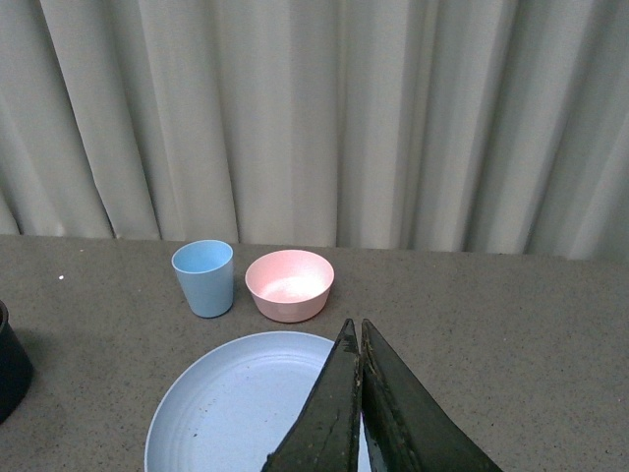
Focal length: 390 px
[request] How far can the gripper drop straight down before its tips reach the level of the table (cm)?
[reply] The tips are 28.7 centimeters up.
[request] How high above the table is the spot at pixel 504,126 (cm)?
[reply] Its height is 20.4 centimeters.
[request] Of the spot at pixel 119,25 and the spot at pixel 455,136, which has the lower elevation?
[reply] The spot at pixel 455,136 is lower.
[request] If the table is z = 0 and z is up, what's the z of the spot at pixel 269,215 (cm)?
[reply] It's 5.7 centimeters up.
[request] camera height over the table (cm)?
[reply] The camera is at 35.8 centimeters.
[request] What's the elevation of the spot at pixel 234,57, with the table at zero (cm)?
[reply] It's 30.4 centimeters up.
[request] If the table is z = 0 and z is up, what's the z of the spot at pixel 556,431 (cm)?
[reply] Its height is 0.0 centimeters.
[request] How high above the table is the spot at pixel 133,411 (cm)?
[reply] It's 0.0 centimeters up.
